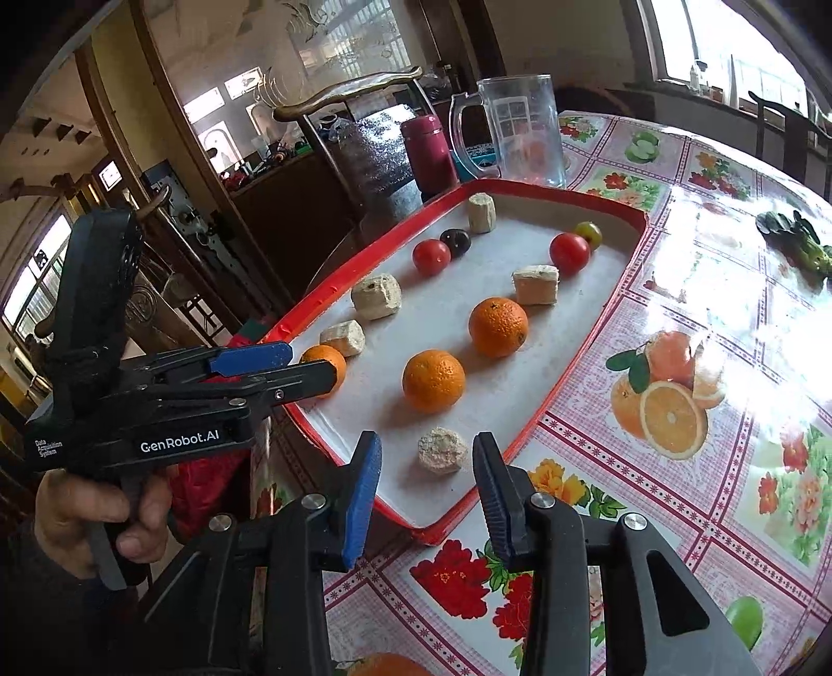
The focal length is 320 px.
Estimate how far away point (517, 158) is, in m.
0.287
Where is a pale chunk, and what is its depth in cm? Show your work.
Location: (442, 450)
Edge pixels: (442, 428), (442, 475)
Size in pixels = 475 − 428 = 47 px
Real size ≈ 2.3 cm
Distance from the camera = focal length × real size / size in pixels = 320 × 2.3 / 47 = 15.7 cm
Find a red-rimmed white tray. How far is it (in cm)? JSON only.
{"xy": [539, 353], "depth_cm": 18.9}
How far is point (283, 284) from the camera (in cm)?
117.2
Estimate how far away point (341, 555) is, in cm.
6.3
